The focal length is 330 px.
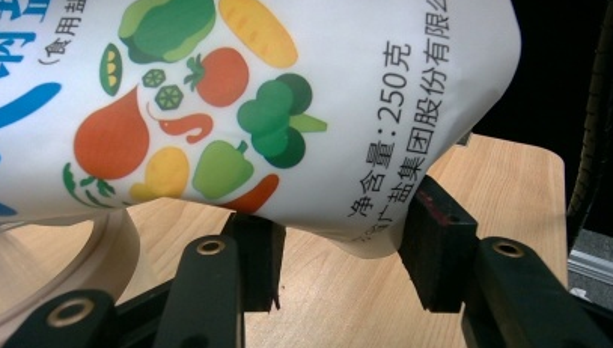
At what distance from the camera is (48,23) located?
57 millimetres

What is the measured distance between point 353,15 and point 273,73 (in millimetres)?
19

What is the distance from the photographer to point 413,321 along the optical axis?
0.171 metres

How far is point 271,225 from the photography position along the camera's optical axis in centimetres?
7.6

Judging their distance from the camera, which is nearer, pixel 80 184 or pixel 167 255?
pixel 80 184

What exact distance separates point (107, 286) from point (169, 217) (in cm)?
16.3

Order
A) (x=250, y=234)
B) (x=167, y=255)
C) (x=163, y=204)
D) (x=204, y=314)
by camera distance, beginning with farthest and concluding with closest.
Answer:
(x=163, y=204) → (x=167, y=255) → (x=250, y=234) → (x=204, y=314)

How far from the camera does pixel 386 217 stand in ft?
0.247

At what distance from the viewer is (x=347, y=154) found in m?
0.065

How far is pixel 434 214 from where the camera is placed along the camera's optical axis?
7.4cm

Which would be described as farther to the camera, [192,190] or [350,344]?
[350,344]

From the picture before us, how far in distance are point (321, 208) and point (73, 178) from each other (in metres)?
0.049

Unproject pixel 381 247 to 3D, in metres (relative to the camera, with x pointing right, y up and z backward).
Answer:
(0.020, -0.020, -0.088)

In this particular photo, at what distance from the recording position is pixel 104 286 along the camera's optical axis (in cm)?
9.3

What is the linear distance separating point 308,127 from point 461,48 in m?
0.034

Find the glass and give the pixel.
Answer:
(113, 252)

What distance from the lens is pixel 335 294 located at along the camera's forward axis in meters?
0.187

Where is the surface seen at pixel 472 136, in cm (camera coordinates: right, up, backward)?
(17.3, 3.9, -34.0)
